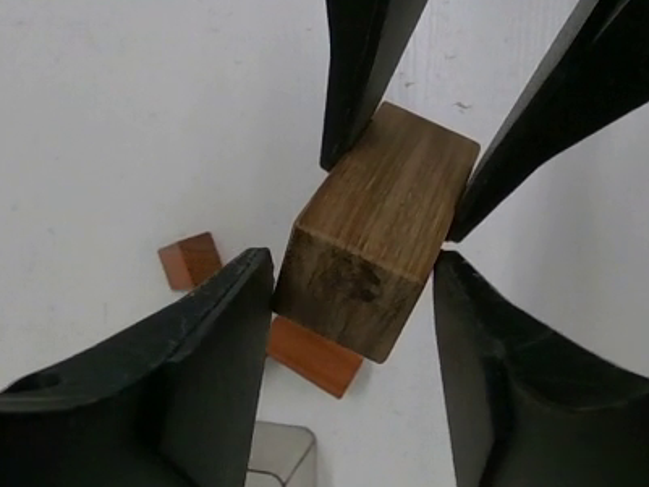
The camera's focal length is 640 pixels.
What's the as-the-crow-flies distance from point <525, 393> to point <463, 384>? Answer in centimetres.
About 3.9 centimetres
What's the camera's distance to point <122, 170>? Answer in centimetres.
About 43.4 centimetres
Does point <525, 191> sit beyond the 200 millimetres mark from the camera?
Yes
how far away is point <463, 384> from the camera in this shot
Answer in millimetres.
About 104 millimetres
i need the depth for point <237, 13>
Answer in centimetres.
About 39.3 centimetres
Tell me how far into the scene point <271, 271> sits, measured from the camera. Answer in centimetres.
About 15.1 centimetres
